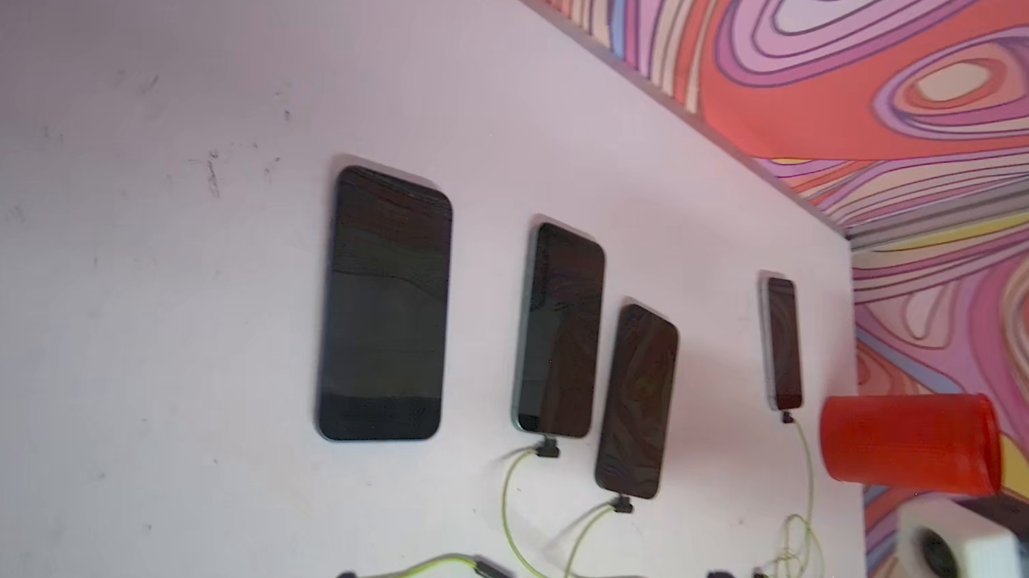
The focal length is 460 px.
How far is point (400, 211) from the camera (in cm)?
28.0
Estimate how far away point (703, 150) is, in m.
0.504
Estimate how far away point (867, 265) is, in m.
0.745
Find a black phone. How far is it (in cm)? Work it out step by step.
Location: (632, 445)
Edges: (624, 494), (652, 312)
Size in the image = √((652 − 624)² + (494 − 312)²) = 184 px
Real size ≈ 14.9 cm
Distance = focal length × real size / size in the image = 460 × 14.9 / 184 = 37.2 cm
